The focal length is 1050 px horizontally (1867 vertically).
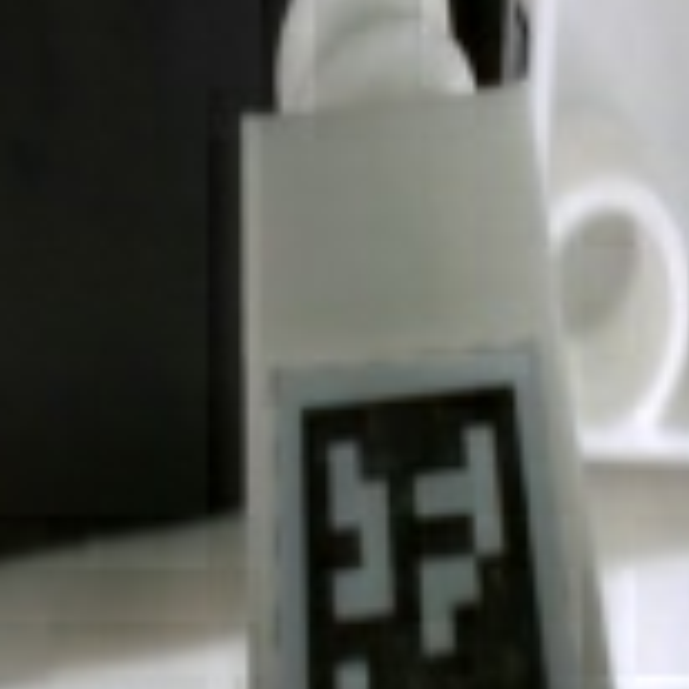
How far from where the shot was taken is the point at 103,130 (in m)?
0.22

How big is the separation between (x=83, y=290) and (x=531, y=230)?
0.16 meters

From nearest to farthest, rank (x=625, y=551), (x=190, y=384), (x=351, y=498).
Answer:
(x=351, y=498)
(x=625, y=551)
(x=190, y=384)

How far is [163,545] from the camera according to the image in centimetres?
23.6

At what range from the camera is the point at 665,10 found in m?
0.21

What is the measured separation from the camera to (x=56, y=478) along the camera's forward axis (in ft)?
0.78

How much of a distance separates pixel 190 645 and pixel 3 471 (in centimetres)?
5.3

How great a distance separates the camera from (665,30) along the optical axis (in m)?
0.21

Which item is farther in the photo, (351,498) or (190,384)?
(190,384)

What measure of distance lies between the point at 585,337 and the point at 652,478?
0.02 metres

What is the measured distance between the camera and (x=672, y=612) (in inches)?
8.32

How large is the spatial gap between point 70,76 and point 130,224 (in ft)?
0.07

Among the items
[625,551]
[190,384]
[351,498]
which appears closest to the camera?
[351,498]

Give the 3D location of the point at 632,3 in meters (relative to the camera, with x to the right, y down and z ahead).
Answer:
(0.058, -0.039, 0.211)

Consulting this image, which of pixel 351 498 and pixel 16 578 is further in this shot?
pixel 16 578

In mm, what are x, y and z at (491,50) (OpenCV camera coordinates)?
(30, -34, 216)

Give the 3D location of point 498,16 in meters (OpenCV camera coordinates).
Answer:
(0.031, -0.038, 0.214)

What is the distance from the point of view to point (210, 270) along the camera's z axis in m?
0.23

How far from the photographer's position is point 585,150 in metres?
0.21

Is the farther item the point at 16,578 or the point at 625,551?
the point at 16,578

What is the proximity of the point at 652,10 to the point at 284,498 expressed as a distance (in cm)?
15.3

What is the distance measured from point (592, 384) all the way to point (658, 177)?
3.0 cm

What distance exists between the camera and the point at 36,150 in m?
0.22
